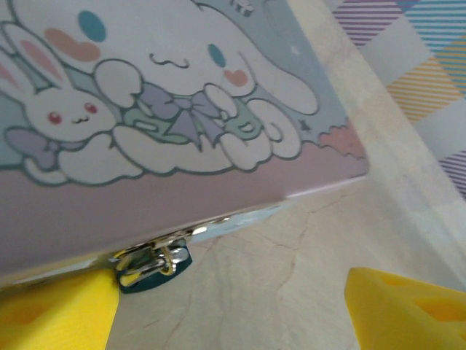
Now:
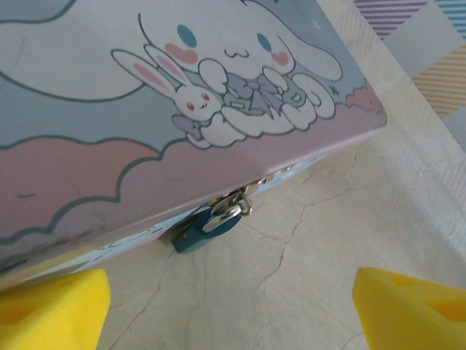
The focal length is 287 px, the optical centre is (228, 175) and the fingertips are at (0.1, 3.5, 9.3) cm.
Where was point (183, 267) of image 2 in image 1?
[210, 280]
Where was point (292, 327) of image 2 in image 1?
[307, 331]
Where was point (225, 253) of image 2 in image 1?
[244, 263]
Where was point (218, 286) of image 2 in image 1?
[241, 297]
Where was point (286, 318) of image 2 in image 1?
[301, 322]
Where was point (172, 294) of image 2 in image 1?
[203, 307]
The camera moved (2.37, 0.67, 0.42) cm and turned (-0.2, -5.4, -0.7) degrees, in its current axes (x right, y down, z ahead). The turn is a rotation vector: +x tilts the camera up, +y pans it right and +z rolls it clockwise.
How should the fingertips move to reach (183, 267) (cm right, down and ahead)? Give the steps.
Same point in image 1: (210, 280)
Lens distortion: small
With the camera's turn undone = (210, 280) rotated by (0.2, 5.4, 0.7) degrees = (236, 279)
Shift in x = 236 - 183 = 53 px
Pixels from centre = 236 - 228 = 8 px
Depth = (focal length × move right - pixels from centre × move ahead) / shift = (287 × 2.37 - 8 × 0.42) / 53 = (680.19 - 3.36) / 53 = 676.83 / 53 = 12.8 cm
Right of the camera = (x - centre x) × depth / focal length = (183 - 228) × 12.8 / 287 = -2.0 cm
Down from the camera = (y - centre y) × depth / focal length = (267 - 175) × 12.8 / 287 = 4.1 cm
Offset = (right, down, depth) - fingertips = (-2.0, 4.1, 12.8) - (0.1, 3.5, 9.3) = (-2.1, 0.6, 3.5) cm
Would closing now pinch that exact spot? no
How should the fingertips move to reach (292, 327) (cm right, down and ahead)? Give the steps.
Same point in image 1: (307, 331)
Lens distortion: small
With the camera's turn undone = (307, 331) rotated by (0.2, 5.4, 0.7) degrees = (335, 336)
Shift in x = 335 - 292 = 43 px
Pixels from centre = 335 - 228 = 107 px
Depth = (focal length × move right - pixels from centre × move ahead) / shift = (287 × 2.37 - 107 × 0.42) / 43 = (680.19 - 44.94) / 43 = 635.25 / 43 = 14.8 cm
Right of the camera = (x - centre x) × depth / focal length = (292 - 228) × 14.8 / 287 = 3.3 cm
Down from the camera = (y - centre y) × depth / focal length = (327 - 175) × 14.8 / 287 = 7.8 cm
Offset = (right, down, depth) - fingertips = (3.3, 7.8, 14.8) - (0.1, 3.5, 9.3) = (3.2, 4.3, 5.5) cm
Would closing now pinch that exact spot? no
